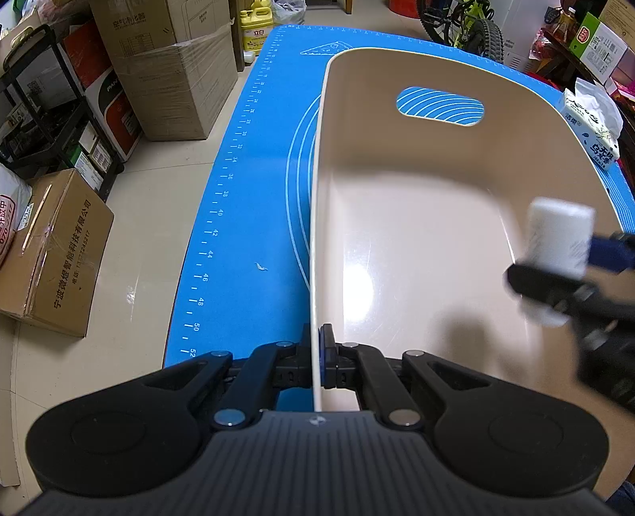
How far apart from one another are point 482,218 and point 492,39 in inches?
21.34

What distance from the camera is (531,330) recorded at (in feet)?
0.673

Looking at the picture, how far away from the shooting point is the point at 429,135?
22.9 cm

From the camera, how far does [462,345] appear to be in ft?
0.664

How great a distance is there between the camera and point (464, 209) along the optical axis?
0.254 meters

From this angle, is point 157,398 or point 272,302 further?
point 272,302

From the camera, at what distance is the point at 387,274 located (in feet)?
0.743

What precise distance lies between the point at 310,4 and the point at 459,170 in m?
2.012

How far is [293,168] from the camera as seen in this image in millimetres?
268

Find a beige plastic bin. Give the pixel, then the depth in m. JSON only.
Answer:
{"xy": [418, 222], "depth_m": 0.246}

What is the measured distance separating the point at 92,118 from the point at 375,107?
34.42 inches

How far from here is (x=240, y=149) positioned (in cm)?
27.8

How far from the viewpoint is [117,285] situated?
67.6 cm

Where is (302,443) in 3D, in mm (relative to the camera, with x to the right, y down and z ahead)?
(-3, 37, 51)

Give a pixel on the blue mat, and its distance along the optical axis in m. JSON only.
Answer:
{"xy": [254, 206], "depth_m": 0.250}

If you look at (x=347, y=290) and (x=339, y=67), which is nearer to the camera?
(x=339, y=67)

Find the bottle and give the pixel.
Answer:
(558, 242)

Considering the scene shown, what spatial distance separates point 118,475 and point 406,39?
59.8cm

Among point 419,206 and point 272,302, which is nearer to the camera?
point 272,302

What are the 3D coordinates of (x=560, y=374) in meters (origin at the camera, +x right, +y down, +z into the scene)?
(0.192, 0.092, 0.164)
